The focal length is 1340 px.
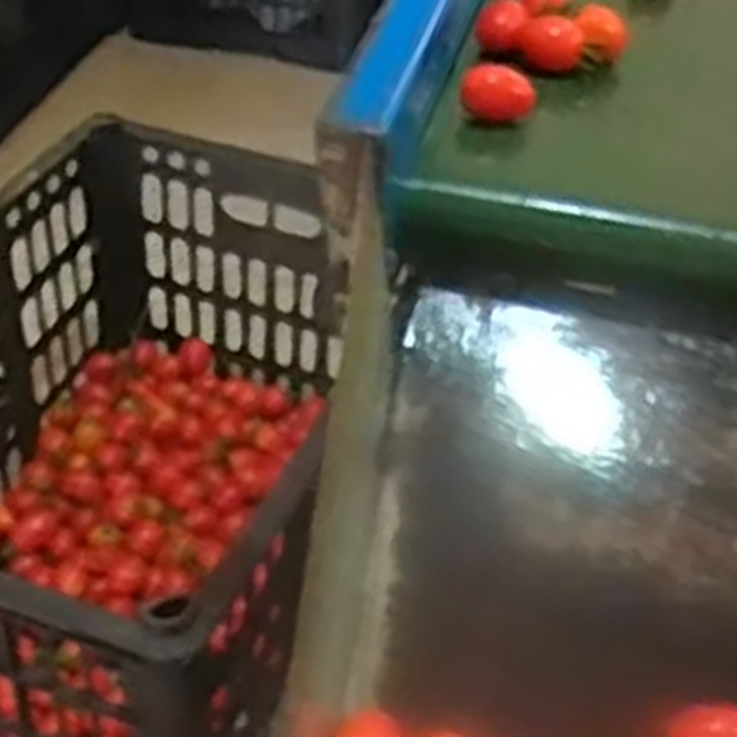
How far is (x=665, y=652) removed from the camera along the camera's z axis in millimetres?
515

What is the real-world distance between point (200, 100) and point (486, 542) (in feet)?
4.410

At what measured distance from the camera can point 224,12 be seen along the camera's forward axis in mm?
1803

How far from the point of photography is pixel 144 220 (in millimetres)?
1114

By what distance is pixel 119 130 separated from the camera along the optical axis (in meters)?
1.069

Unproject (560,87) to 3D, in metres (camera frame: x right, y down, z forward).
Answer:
(0.095, -0.139, 0.660)

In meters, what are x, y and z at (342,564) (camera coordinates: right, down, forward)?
(-0.009, 0.067, 0.468)

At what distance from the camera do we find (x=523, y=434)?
1.833ft

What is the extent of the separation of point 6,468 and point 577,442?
0.640m

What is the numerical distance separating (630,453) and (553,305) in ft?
0.246

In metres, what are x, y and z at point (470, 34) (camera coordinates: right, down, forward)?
(0.051, -0.168, 0.669)

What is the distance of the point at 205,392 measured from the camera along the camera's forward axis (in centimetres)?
114.0

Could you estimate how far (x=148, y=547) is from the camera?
40.65 inches

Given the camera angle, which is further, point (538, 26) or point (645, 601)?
point (538, 26)

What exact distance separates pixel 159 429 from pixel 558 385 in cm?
60.4

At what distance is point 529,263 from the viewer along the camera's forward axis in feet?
1.901

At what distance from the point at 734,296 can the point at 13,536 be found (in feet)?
2.150

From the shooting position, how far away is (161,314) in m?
1.164

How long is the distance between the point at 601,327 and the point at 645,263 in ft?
0.111
